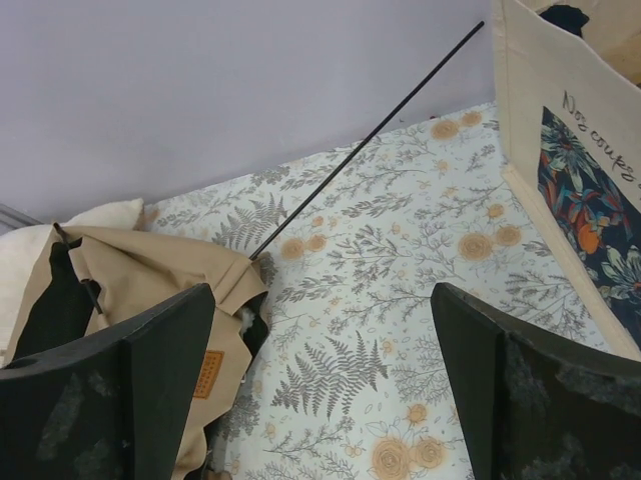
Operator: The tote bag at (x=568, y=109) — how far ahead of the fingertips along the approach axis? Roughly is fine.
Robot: About 20 centimeters.
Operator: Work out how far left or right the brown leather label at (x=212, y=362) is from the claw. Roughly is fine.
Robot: I'd say 15 centimeters to the left.
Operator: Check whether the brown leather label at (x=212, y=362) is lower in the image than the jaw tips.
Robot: Yes.
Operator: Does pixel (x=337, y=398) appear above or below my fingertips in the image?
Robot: In the image, pixel (x=337, y=398) is below the fingertips.
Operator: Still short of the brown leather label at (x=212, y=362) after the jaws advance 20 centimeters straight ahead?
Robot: No
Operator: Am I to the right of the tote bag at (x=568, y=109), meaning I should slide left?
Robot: No
